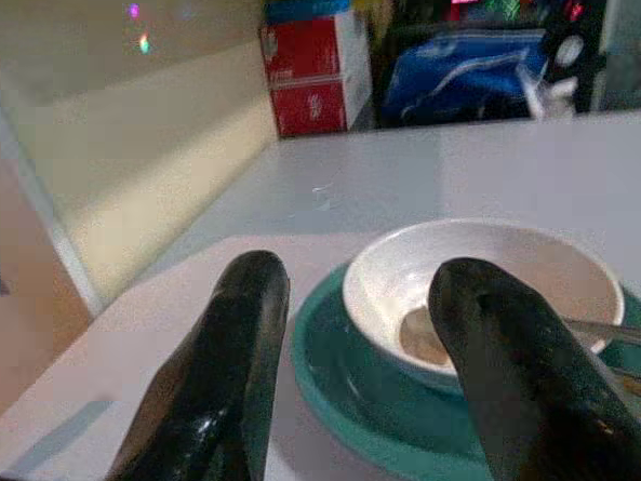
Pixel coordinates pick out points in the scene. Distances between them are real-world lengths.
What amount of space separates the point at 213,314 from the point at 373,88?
0.944 m

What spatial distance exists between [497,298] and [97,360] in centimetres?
32.9

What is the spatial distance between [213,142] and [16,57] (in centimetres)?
29.5

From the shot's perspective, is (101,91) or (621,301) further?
(101,91)

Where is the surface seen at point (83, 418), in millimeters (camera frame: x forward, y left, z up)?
(279, 150, -113)

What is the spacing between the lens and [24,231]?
347mm

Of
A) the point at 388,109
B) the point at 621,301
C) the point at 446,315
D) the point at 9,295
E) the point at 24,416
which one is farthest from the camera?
the point at 388,109

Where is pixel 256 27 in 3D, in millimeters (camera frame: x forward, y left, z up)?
(775, 113, 377)

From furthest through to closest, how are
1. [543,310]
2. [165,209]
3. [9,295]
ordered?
[165,209]
[9,295]
[543,310]

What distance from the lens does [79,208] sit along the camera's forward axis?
383mm

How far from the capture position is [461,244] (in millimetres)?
284

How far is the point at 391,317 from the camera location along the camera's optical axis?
10.38 inches

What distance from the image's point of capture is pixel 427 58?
0.797 metres

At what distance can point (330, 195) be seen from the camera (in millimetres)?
533

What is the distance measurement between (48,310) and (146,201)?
142 millimetres

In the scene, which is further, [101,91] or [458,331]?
[101,91]

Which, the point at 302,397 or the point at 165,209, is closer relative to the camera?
the point at 302,397

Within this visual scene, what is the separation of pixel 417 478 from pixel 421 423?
3.5 centimetres

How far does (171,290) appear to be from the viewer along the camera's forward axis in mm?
399

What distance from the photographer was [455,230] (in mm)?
283

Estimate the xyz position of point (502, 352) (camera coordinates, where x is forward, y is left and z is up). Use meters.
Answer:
(0.070, -0.029, -0.018)

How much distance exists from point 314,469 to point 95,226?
30.1cm

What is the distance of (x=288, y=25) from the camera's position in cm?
77.6
